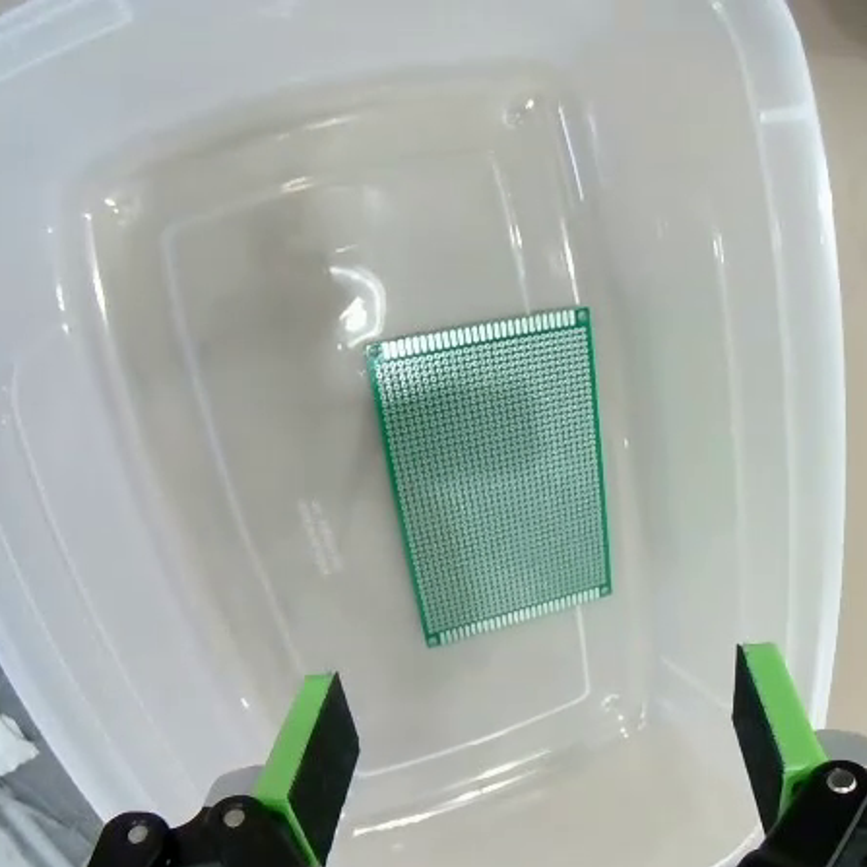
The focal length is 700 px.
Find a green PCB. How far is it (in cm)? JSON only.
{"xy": [491, 476], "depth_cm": 25.9}
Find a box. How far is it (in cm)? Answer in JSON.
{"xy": [798, 367], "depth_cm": 17.4}
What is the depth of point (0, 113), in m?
0.161
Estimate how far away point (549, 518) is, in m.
0.273
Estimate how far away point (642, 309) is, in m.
0.258
